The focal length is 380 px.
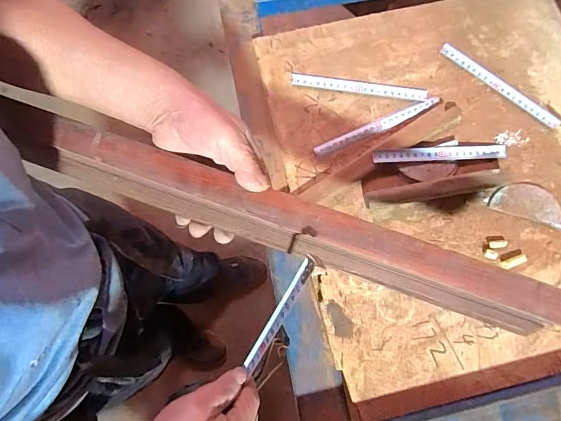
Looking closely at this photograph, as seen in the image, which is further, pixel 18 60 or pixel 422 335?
pixel 422 335

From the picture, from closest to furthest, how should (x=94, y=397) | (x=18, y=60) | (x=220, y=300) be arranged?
(x=18, y=60) → (x=94, y=397) → (x=220, y=300)

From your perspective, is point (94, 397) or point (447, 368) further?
point (94, 397)

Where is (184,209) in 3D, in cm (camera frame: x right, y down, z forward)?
(-9.2, -0.1, 36.3)

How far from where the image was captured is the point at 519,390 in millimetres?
432

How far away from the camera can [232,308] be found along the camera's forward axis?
1220 millimetres

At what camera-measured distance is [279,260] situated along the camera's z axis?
495 mm

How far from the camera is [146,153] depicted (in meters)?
0.353

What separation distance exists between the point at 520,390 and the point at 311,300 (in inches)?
10.34

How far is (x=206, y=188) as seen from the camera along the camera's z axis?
0.347 meters

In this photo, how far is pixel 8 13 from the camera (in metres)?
0.312

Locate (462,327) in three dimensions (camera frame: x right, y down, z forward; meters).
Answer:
(0.222, 0.143, 0.454)

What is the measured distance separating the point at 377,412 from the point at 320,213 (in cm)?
25.8

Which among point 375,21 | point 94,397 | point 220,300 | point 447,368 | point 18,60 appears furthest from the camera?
point 220,300

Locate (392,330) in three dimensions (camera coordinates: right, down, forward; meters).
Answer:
(0.137, 0.146, 0.456)

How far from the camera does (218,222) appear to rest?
361 mm

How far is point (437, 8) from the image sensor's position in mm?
591

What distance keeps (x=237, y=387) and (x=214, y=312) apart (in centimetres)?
91.1

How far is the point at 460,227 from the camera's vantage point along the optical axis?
491mm

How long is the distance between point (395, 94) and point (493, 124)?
0.145 m

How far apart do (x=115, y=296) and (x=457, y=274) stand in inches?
14.39

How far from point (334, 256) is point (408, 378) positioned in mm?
202
